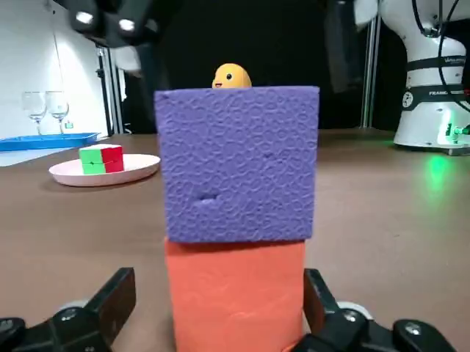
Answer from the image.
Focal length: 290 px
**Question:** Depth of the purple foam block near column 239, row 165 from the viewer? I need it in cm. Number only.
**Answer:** 10.9

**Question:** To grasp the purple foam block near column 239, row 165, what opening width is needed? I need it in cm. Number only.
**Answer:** 5.9

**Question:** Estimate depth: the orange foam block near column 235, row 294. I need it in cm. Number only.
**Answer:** 12.5

